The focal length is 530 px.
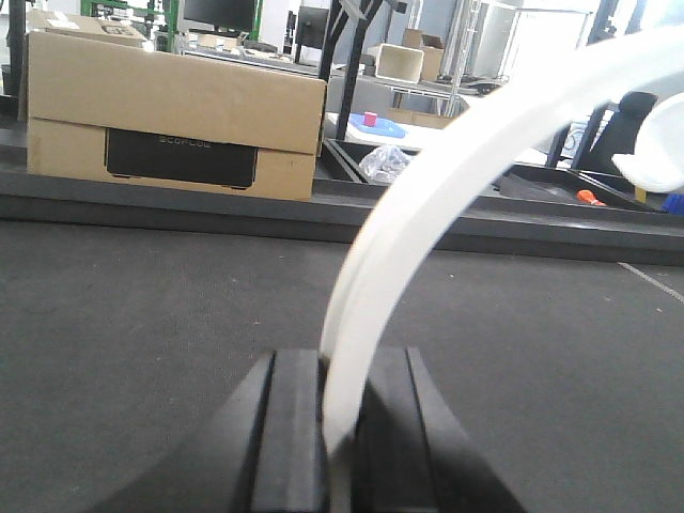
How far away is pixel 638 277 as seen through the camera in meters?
1.114

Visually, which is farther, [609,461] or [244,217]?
[244,217]

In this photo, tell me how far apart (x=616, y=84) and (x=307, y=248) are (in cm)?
86.0

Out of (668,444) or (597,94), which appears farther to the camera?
(668,444)

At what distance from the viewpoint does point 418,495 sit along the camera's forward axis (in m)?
0.073

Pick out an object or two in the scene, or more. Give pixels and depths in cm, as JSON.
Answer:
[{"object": "white pipe", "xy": [429, 192], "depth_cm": 9.0}, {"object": "table", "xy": [129, 309], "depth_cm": 67.3}]

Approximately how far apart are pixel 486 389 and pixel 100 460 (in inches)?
17.35

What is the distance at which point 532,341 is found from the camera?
2.594ft

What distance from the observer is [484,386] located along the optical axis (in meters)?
0.666

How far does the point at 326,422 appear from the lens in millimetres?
90

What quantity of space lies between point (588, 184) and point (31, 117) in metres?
1.637

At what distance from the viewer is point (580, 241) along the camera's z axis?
3.658ft

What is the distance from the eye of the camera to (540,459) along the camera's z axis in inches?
22.15

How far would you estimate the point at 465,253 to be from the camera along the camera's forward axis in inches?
41.71

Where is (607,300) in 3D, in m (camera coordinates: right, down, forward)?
(0.506, 0.125, 0.978)

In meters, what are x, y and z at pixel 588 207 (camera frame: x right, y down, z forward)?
(0.616, -0.061, 1.278)

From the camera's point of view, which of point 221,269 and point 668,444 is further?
point 221,269

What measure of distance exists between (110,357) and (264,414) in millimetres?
558
